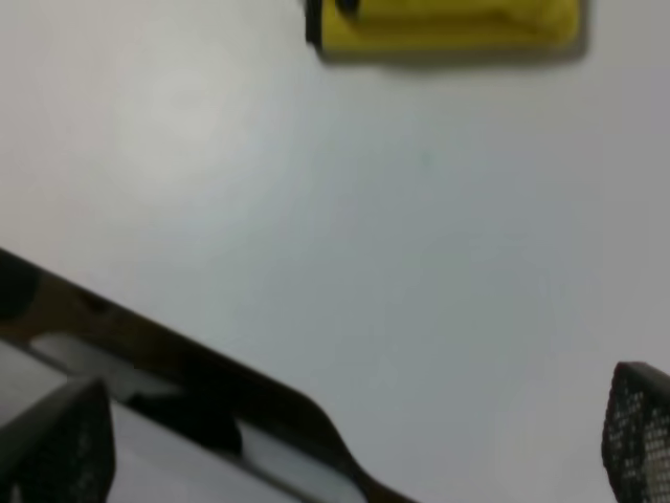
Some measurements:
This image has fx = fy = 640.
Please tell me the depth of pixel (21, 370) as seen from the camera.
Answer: 39.7 centimetres.
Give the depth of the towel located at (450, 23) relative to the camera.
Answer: 37.9 centimetres.
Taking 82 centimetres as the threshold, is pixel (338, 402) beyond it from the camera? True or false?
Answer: False.
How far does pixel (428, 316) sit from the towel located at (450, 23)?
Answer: 17.3 centimetres.
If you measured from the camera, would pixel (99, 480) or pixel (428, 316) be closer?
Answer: Pixel (99, 480).
